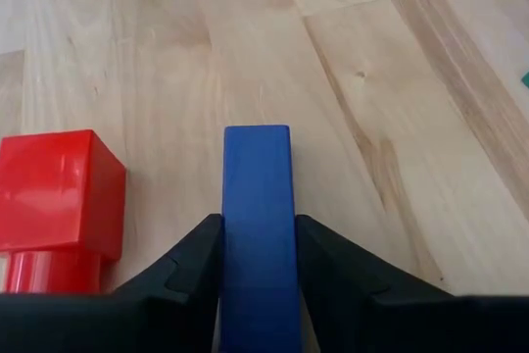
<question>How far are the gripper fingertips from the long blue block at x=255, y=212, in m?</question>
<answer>0.012 m.</answer>
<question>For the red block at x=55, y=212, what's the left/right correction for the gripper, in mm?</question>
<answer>61 mm to the left.</answer>
